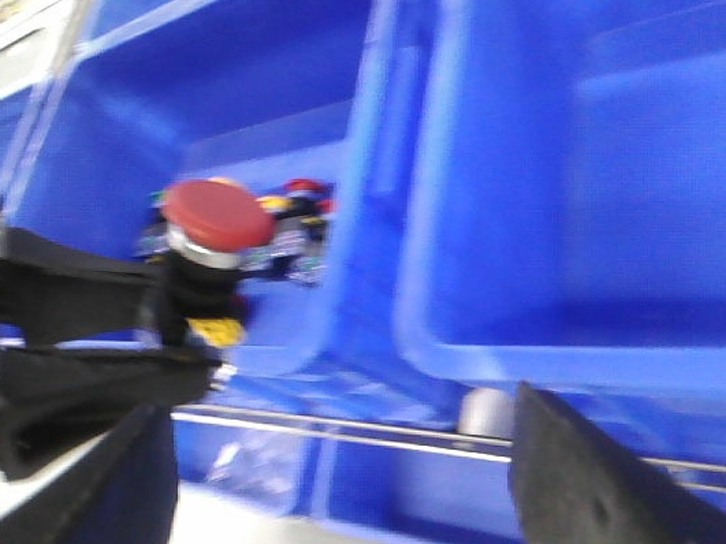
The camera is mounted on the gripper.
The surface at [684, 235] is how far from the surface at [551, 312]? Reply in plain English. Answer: About 3.5in apart.
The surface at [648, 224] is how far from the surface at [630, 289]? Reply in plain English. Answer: About 1.7in apart.
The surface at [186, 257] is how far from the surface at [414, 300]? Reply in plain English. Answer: About 4.7in apart.
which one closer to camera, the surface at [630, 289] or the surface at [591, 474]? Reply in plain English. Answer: The closer one is the surface at [591, 474].
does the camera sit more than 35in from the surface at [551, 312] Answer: no
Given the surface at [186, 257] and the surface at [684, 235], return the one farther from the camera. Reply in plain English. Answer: The surface at [684, 235], by depth.
